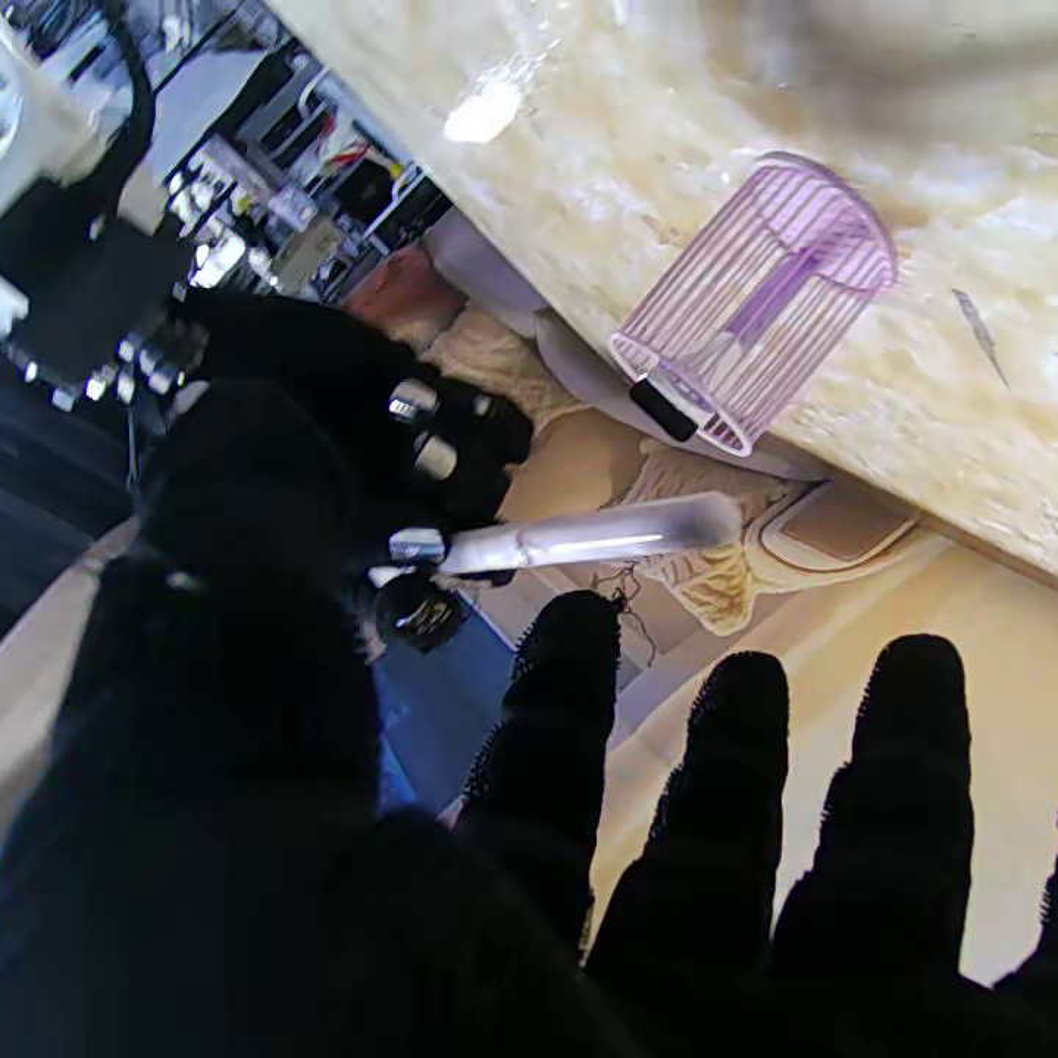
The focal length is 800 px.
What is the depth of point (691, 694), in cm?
59.3
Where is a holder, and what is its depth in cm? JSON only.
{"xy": [758, 303], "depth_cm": 34.4}
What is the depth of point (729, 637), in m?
0.615
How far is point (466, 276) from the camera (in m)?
0.929
